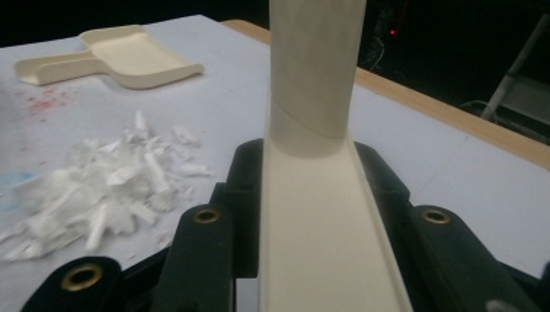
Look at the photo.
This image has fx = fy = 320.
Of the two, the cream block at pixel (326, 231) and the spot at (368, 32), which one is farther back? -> spot at (368, 32)
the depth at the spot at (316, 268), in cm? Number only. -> 6.5
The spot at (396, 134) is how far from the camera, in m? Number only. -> 0.348
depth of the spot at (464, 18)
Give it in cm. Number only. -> 149.3
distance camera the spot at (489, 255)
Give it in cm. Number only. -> 6.0
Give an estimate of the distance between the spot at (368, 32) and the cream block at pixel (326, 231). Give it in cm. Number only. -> 197.8
